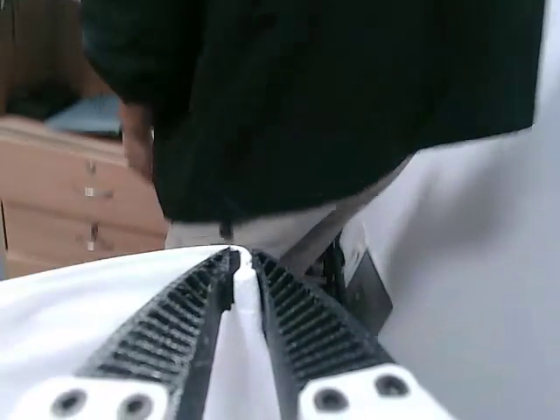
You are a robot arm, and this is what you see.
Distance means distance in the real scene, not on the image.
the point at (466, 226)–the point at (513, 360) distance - 19.9 centimetres.
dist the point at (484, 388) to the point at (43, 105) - 102.6 centimetres.
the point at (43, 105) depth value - 92.7 centimetres.
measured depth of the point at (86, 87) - 106.5 centimetres.
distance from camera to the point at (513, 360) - 50.0 centimetres.
